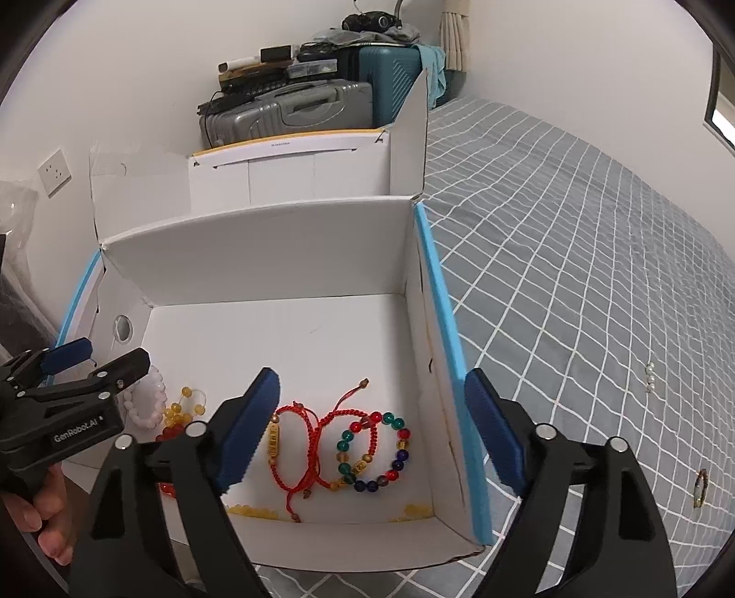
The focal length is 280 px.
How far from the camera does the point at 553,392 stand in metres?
0.241

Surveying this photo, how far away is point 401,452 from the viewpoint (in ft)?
0.672

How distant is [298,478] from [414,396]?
12.2 cm

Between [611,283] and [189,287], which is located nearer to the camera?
[189,287]

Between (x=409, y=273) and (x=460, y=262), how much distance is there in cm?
13.1

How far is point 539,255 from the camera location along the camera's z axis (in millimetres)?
382

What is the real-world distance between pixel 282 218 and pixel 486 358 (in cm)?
22.9

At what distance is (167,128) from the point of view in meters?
0.499

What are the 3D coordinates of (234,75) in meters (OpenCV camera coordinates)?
(-0.357, -0.569, 0.479)

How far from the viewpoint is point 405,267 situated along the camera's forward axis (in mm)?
267

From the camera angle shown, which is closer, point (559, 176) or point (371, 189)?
point (371, 189)

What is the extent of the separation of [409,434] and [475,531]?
12.9cm

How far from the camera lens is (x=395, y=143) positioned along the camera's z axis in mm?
346

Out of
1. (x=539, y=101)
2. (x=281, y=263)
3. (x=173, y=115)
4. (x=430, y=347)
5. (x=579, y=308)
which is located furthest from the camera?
(x=539, y=101)

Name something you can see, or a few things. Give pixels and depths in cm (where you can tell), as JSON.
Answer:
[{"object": "box", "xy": [276, 331], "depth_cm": 27.4}, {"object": "multicolour bead bracelet", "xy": [375, 453]}, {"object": "grey checked bedspread", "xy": [574, 276], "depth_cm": 35.8}, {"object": "small ring", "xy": [699, 483]}, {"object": "pearl earring", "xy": [649, 377]}]

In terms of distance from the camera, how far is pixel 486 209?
448 millimetres

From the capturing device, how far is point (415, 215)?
8.22 inches

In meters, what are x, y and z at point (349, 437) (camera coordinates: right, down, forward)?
(-0.021, 0.113, 0.214)
